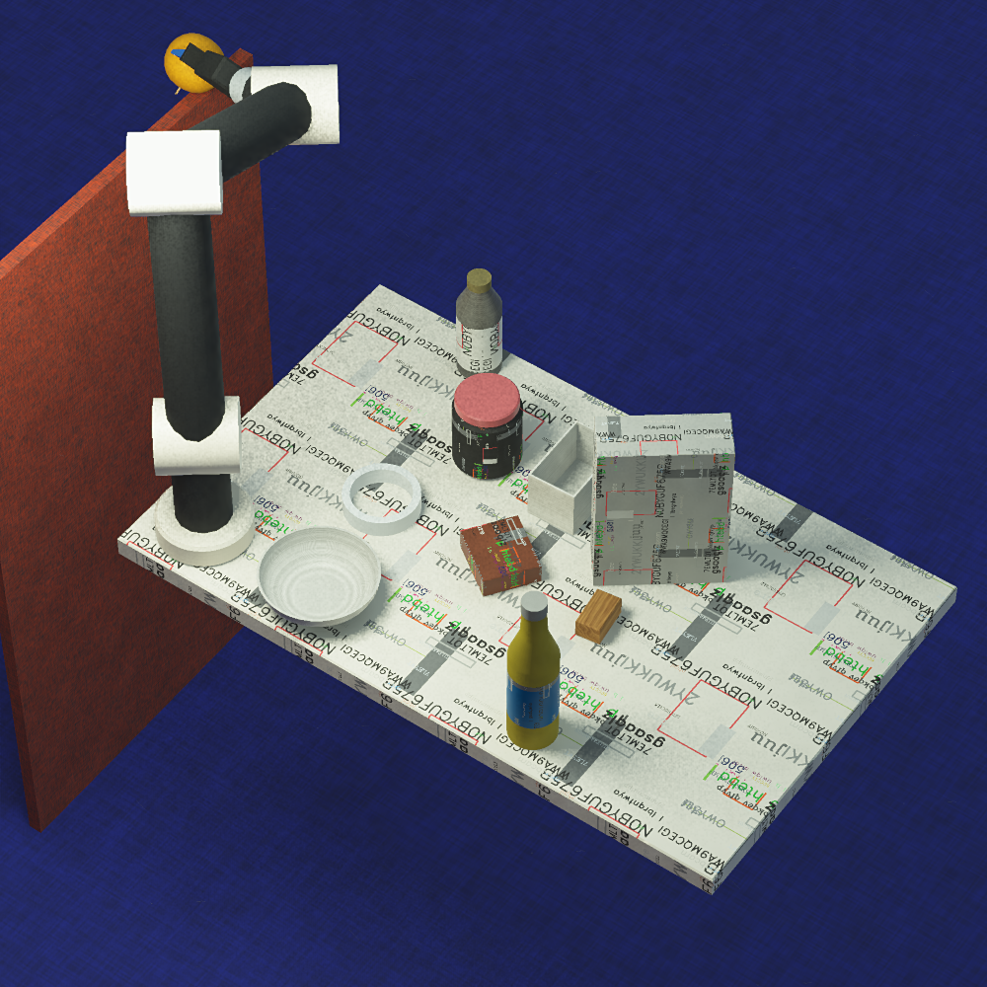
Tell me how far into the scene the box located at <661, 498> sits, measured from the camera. around 4.42 meters
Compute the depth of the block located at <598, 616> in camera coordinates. around 4.47 meters
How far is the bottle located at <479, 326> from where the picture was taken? around 4.68 meters
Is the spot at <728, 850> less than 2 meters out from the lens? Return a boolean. false
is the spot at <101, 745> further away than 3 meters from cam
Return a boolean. true
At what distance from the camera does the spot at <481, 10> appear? around 6.31 meters
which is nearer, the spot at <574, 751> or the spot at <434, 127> the spot at <574, 751>
